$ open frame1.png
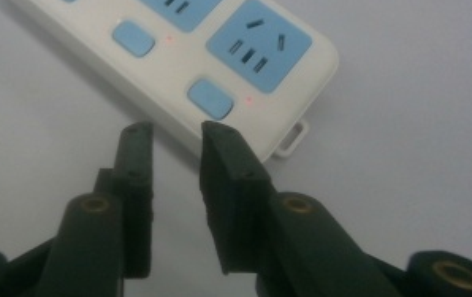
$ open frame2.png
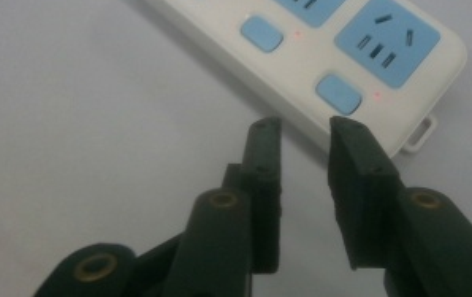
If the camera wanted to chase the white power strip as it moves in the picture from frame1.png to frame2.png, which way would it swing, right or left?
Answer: right
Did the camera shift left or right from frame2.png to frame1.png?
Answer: right
